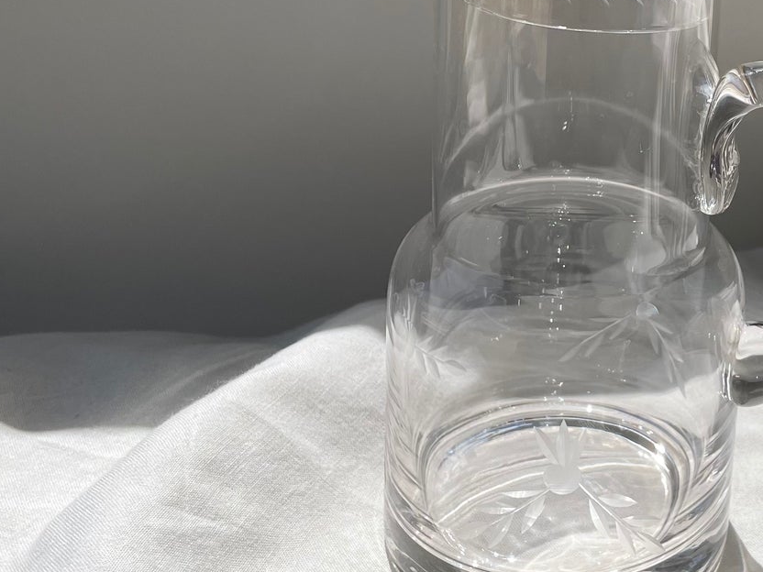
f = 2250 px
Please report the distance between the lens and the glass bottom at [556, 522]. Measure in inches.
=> 24.8
